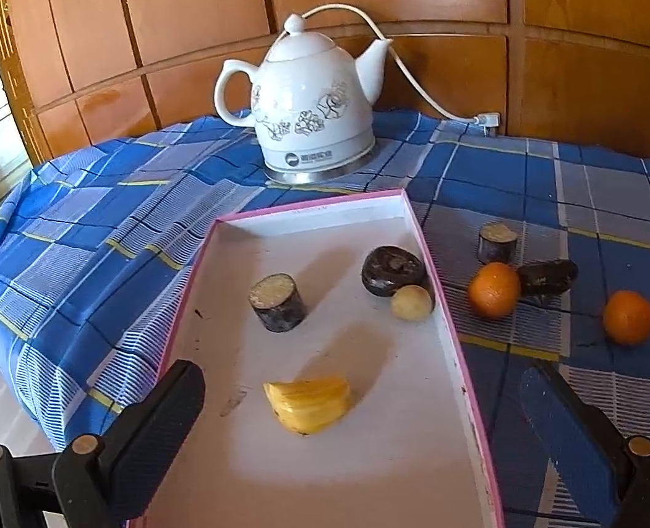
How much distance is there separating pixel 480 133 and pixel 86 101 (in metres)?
1.040

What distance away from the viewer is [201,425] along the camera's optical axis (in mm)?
226

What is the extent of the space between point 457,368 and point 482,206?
208 mm

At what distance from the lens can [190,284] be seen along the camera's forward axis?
0.299 m

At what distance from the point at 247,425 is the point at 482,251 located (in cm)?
22.3

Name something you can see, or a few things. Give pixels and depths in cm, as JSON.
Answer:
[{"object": "white ceramic kettle", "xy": [311, 117], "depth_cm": 40.0}, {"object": "pink-rimmed white tray", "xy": [458, 365], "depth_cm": 20.0}, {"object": "small pale fruit", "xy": [411, 303], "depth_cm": 24.9}, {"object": "cane stub", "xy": [496, 242], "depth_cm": 28.0}, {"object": "dark sugarcane stub", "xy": [277, 303], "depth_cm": 26.2}, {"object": "dark round fruit", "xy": [393, 269], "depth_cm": 27.2}]

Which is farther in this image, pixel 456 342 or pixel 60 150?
pixel 60 150

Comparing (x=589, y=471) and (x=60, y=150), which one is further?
(x=60, y=150)

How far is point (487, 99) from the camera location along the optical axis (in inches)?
19.12

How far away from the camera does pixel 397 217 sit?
0.352m

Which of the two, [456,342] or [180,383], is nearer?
[180,383]

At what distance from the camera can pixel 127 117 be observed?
84.3 centimetres

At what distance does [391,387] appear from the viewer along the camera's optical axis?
22.4 cm

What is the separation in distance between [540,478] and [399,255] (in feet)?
0.604

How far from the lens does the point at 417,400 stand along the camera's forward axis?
214 mm

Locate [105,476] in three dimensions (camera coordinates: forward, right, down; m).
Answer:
(0.061, -0.047, 0.044)

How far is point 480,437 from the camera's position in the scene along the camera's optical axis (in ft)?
0.529

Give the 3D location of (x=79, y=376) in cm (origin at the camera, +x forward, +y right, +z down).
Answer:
(26.1, -20.8, 9.5)
